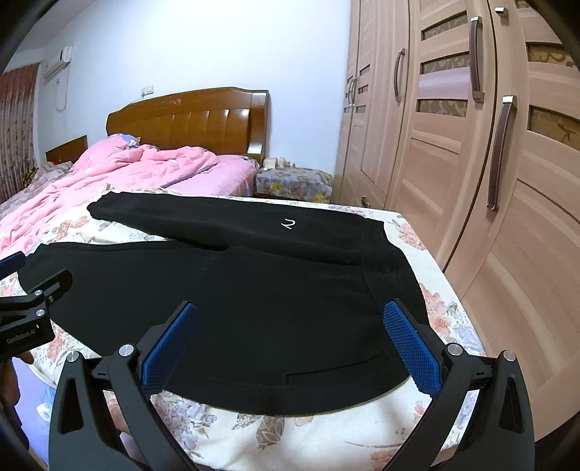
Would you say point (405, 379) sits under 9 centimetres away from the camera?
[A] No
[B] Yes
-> A
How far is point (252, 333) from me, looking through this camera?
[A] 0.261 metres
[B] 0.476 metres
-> A
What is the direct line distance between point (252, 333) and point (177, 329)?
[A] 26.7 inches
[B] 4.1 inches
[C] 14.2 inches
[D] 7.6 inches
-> D
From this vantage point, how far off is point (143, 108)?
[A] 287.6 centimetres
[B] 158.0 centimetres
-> B
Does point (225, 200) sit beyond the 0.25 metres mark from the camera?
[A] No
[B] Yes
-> B
